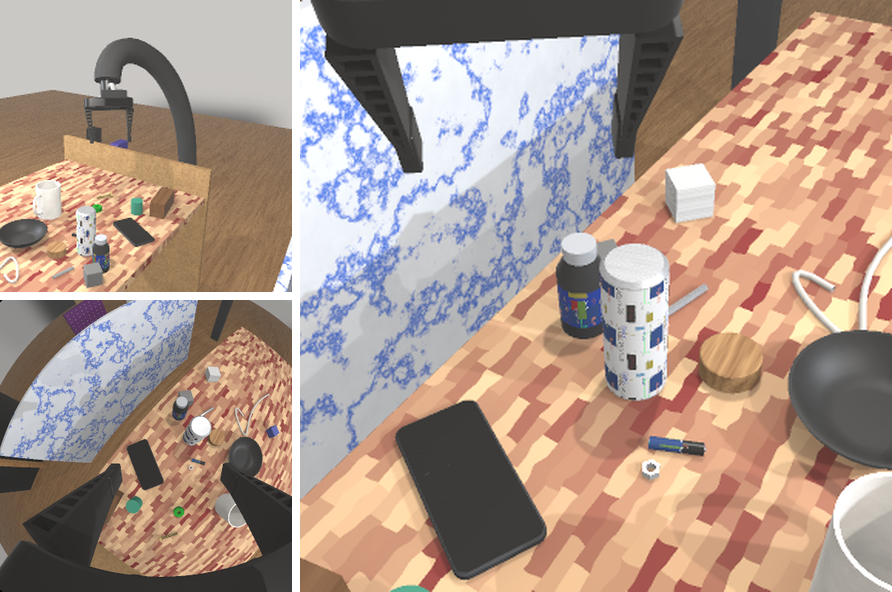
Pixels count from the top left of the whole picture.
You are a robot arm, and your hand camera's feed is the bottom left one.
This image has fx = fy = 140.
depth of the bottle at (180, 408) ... 0.347 metres
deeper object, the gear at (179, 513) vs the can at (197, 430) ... the gear
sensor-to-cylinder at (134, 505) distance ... 0.367 metres
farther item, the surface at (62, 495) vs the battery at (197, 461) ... the surface at (62, 495)
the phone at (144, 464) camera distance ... 0.416 metres
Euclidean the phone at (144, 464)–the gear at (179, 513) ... 0.188 metres
